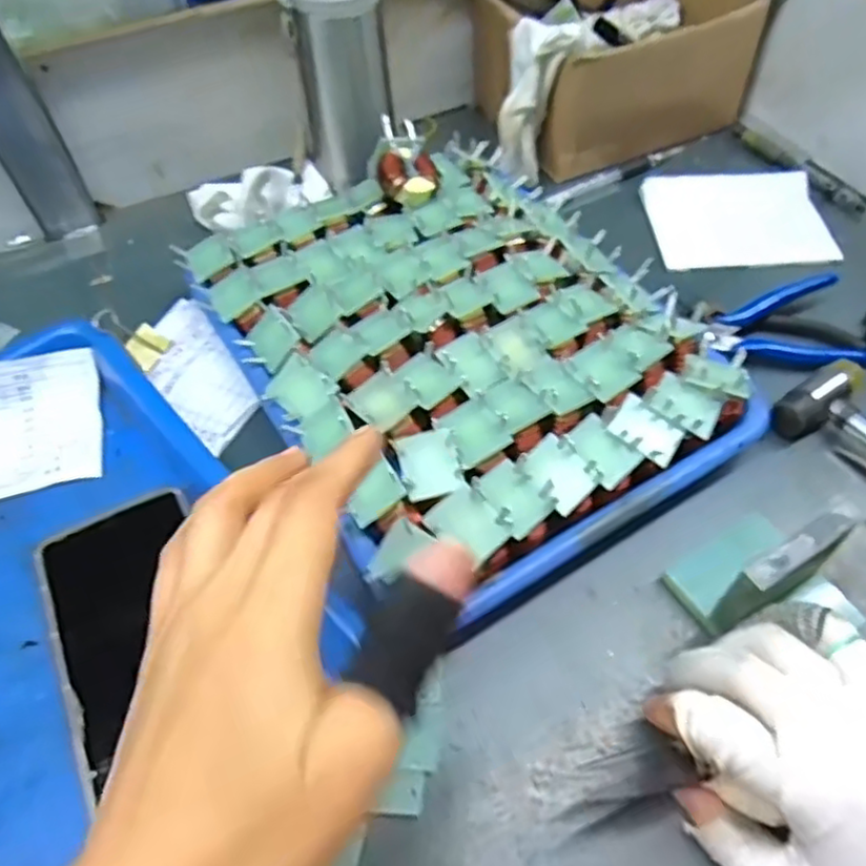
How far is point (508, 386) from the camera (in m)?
0.405
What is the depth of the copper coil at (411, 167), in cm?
47.8
